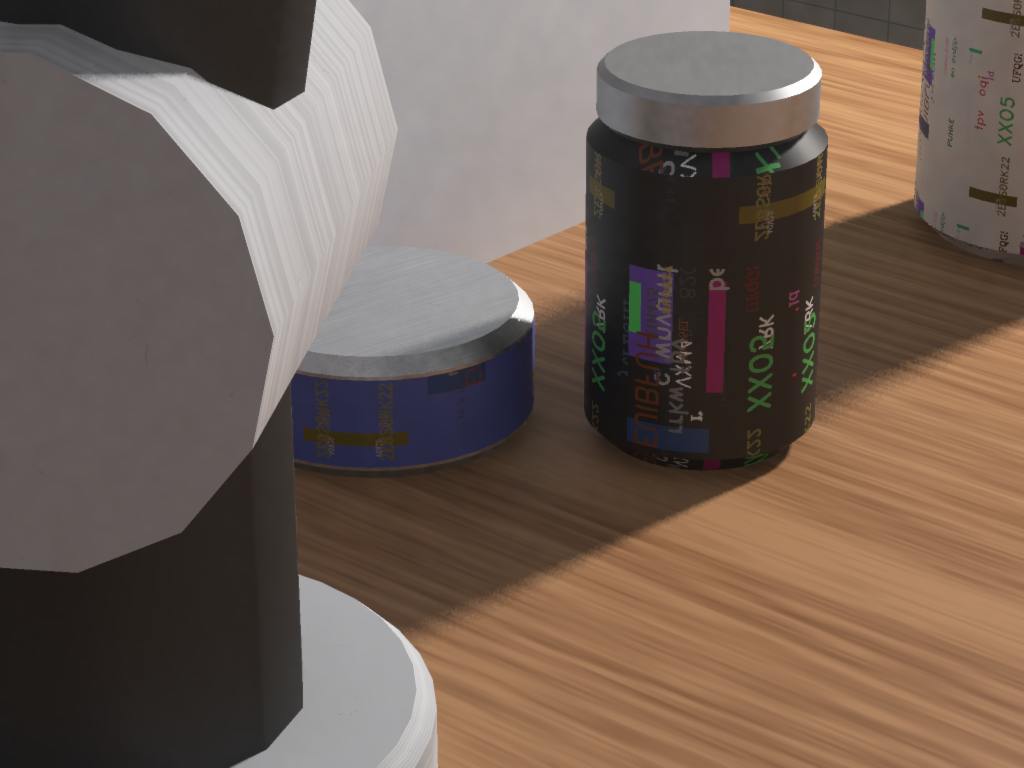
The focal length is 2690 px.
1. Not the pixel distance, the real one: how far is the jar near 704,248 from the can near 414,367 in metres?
0.081
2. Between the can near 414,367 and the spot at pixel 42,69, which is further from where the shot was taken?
can near 414,367
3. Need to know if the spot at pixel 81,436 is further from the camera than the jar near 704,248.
Nope
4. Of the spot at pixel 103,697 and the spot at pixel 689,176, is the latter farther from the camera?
Yep
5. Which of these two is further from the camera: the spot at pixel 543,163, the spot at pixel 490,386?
spot at pixel 543,163
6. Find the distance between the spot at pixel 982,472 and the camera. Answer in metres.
0.710
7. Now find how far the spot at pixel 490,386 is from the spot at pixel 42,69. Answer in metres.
0.289
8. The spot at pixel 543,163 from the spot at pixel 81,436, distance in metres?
0.410
